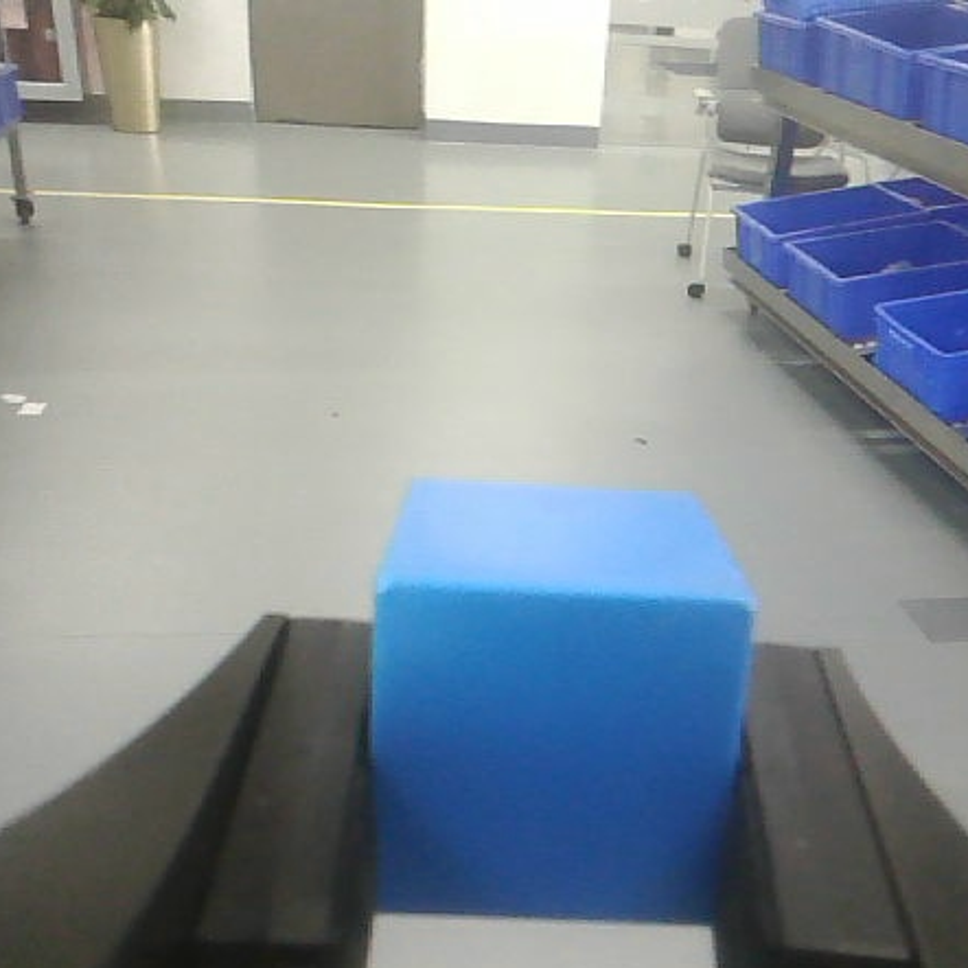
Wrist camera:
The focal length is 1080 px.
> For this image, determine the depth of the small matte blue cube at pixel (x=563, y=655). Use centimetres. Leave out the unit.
9
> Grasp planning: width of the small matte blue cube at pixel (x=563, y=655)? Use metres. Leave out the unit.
0.03
